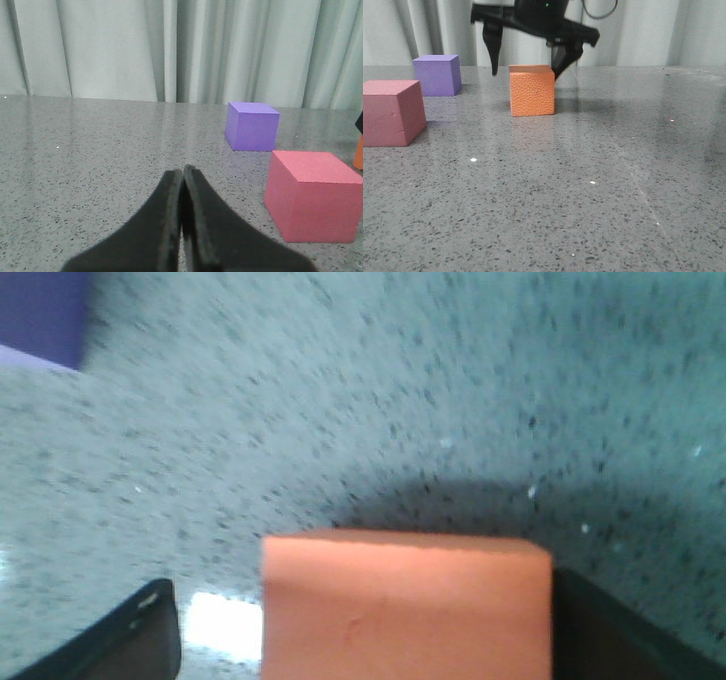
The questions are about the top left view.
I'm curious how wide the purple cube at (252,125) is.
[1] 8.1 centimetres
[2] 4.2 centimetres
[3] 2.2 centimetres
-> 1
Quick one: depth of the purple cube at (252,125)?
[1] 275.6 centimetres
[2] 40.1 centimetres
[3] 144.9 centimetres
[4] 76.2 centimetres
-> 2
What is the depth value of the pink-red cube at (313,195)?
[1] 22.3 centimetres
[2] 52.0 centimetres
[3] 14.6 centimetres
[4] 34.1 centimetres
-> 1
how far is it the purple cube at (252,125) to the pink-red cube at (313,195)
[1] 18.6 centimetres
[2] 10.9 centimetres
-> 1
